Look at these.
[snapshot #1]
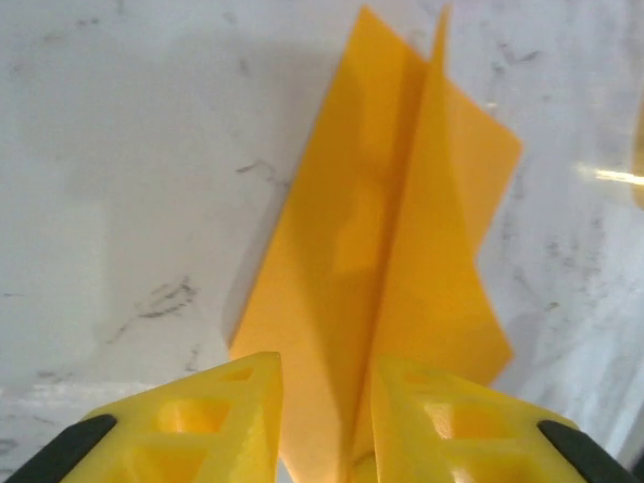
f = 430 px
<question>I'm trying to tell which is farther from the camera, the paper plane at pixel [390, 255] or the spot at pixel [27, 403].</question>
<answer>the paper plane at pixel [390, 255]</answer>
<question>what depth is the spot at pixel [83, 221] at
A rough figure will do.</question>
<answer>about 3 inches</answer>
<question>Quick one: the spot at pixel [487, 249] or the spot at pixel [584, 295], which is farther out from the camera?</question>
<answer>the spot at pixel [584, 295]</answer>
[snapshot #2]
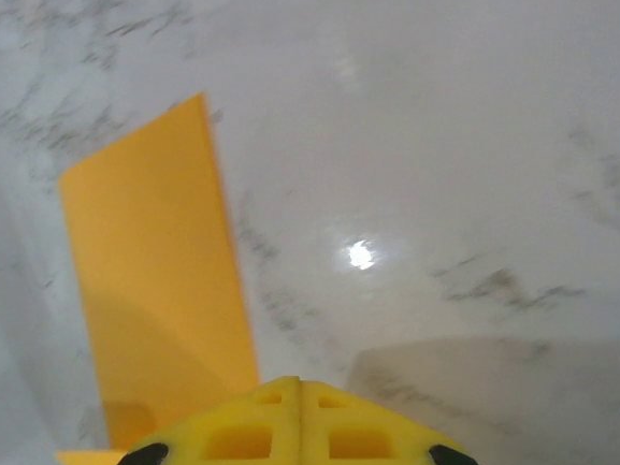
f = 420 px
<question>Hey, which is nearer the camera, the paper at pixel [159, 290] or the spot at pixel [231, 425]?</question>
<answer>the spot at pixel [231, 425]</answer>
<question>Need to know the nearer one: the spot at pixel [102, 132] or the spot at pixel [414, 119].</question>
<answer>the spot at pixel [414, 119]</answer>
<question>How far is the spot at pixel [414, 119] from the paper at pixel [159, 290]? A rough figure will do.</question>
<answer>about 4 inches</answer>
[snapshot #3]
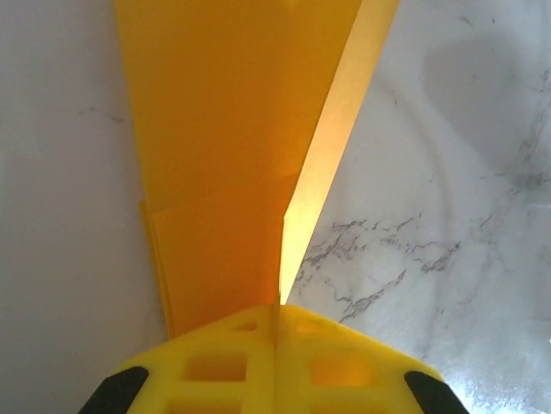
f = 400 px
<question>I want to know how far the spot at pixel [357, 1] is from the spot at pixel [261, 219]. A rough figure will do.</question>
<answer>about 3 inches</answer>
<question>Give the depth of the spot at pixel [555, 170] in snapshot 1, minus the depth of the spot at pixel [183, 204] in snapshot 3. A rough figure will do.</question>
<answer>5 inches</answer>
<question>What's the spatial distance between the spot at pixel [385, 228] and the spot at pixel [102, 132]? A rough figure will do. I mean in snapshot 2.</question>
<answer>about 5 inches</answer>
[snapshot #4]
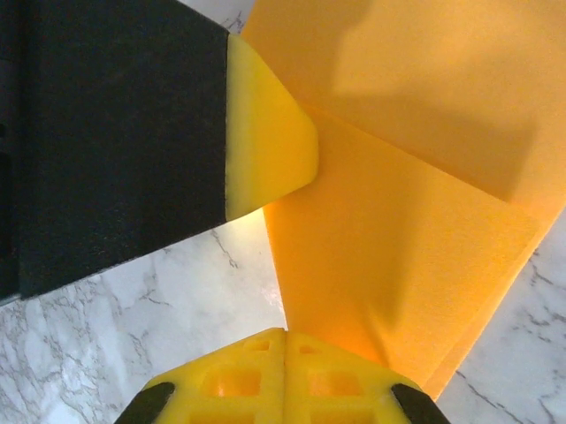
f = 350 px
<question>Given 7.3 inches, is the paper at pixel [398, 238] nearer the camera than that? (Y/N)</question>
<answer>Y</answer>
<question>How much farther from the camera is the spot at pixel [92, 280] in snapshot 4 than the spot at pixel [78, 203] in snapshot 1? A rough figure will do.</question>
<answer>3 inches</answer>
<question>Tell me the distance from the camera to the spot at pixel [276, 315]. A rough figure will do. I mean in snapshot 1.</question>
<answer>about 5 inches</answer>
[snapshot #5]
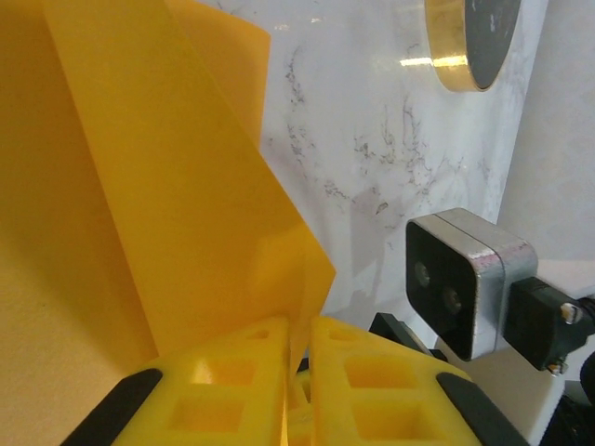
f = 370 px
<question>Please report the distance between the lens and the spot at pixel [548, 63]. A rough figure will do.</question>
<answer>about 21 inches</answer>
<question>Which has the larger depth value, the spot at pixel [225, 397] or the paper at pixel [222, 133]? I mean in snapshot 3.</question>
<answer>the paper at pixel [222, 133]</answer>
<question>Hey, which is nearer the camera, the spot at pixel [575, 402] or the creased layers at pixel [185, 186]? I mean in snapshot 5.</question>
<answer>the creased layers at pixel [185, 186]</answer>
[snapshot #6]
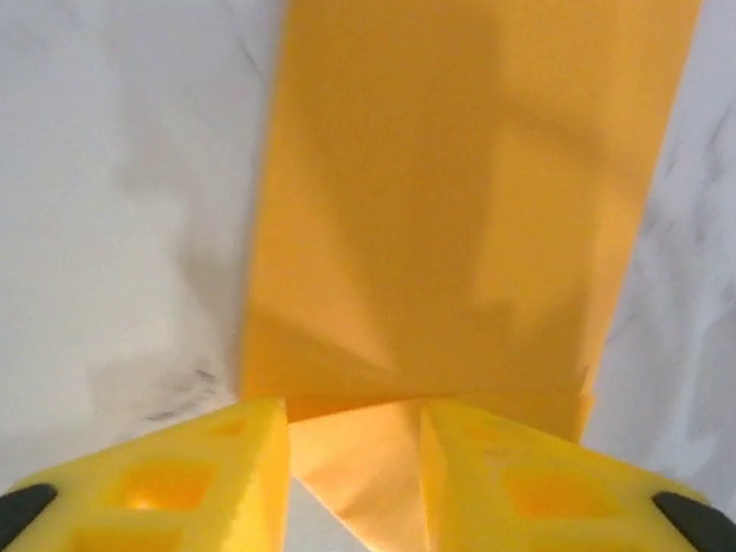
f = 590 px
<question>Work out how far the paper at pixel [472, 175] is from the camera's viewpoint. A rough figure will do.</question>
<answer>about 5 inches</answer>
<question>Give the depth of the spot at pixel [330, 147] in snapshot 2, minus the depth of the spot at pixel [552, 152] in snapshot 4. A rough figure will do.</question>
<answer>1 inch</answer>
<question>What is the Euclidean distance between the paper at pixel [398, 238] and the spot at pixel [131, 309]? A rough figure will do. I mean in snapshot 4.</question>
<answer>about 5 inches</answer>
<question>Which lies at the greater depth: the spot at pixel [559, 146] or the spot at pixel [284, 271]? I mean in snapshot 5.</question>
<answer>the spot at pixel [559, 146]</answer>
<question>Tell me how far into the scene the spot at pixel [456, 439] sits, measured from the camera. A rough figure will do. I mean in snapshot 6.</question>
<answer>about 3 inches</answer>
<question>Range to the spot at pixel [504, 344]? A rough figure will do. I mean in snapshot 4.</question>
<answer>about 3 inches</answer>
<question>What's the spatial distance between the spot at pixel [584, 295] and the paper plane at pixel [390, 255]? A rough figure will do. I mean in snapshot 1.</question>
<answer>about 8 inches</answer>
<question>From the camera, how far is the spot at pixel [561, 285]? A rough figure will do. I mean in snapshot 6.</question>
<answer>about 6 inches</answer>
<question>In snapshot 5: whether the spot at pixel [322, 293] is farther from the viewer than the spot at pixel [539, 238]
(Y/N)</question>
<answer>N</answer>
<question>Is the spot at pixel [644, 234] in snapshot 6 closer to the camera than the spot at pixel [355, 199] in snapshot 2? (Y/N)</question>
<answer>N</answer>
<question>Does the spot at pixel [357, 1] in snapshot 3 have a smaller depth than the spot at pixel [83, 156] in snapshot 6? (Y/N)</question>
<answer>N</answer>
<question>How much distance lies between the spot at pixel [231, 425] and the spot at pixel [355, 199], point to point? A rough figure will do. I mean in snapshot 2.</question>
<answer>about 2 inches</answer>
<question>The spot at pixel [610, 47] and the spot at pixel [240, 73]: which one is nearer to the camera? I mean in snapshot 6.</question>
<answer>the spot at pixel [240, 73]</answer>
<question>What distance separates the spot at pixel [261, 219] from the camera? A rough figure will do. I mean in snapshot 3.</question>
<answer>about 4 inches</answer>
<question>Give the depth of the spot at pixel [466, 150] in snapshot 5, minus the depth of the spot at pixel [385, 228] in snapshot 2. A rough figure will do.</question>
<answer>9 inches</answer>
